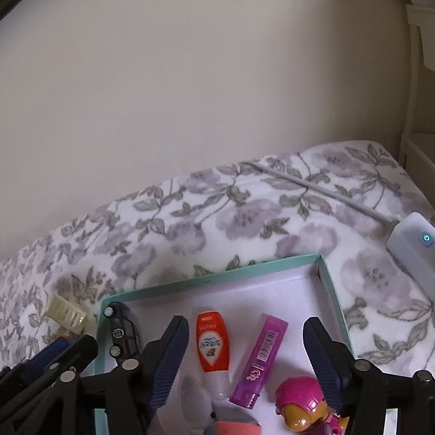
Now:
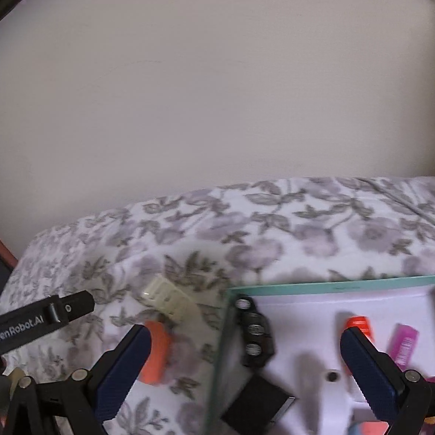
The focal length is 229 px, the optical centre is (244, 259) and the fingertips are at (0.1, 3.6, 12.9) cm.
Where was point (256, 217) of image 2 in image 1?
[139, 224]
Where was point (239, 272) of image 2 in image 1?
[121, 280]
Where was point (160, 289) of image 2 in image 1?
[58, 307]
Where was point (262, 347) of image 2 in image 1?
[122, 348]
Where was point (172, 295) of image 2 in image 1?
[68, 311]
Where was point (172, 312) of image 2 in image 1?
[72, 326]
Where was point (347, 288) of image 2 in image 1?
[198, 284]
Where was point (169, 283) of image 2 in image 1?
[65, 301]
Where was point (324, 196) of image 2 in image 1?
[200, 190]
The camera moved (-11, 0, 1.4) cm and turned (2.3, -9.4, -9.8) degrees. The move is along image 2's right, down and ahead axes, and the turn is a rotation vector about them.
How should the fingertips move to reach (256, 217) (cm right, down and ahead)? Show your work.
Match in image 1: (139, 224)
Lens distortion: too large to triangulate
Estimated depth ≈ 32.0 cm
Right of the camera ≈ 1.8 cm
Down from the camera ≈ -6.0 cm
Offset = (right, down, depth) - fingertips = (1.8, -6.0, 32.0) - (0.1, 3.6, 12.9) = (1.7, -9.6, 19.1) cm
Is that point where the fingertips would close? no
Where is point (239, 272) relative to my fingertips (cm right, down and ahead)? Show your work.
Match in image 1: (121, 280)
Lens distortion: too large to triangulate
Estimated depth ≈ 26.9 cm
Right of the camera = (x - centre x) * depth / focal length = (239 - 244) * 26.9 / 229 = -0.6 cm
Down from the camera = (y - centre y) * depth / focal length = (272 - 259) * 26.9 / 229 = 1.5 cm
Offset = (right, down, depth) - fingertips = (-0.6, 1.5, 26.9) - (0.1, 3.6, 12.9) = (-0.7, -2.1, 14.0) cm
Is that point where the fingertips would close? no
